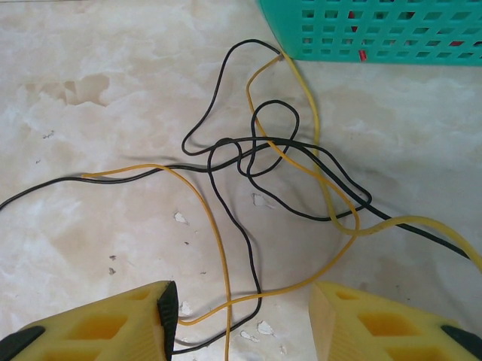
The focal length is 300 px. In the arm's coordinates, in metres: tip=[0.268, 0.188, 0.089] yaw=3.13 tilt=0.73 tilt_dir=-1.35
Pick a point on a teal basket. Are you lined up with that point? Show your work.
Teal basket: pixel (376, 31)
Spot straight below the gripper: (270, 280)
Error right in the picture ≈ 0.063 m
Error up in the picture ≈ 0.123 m
Picture right, in the arm's axes = (cos(yaw), sin(yaw)) = (cos(3.13), sin(3.13)) = (-1.000, 0.012)
Picture up, in the arm's axes = (-sin(yaw), cos(yaw)) = (-0.012, -1.000)
Move = error right × picture right + error up × picture up = 0.063 × (-1.000, 0.012) + 0.123 × (-0.012, -1.000) = (-0.064, -0.122) m
New position = tip + move = (0.268, 0.188) + (-0.064, -0.122) = (0.204, 0.066) m
Length of the move = √((-0.064)² + (-0.122)²) = 0.138 m
Lined up (within 0.02 m)? 0.138 ≥ 0.02, so no
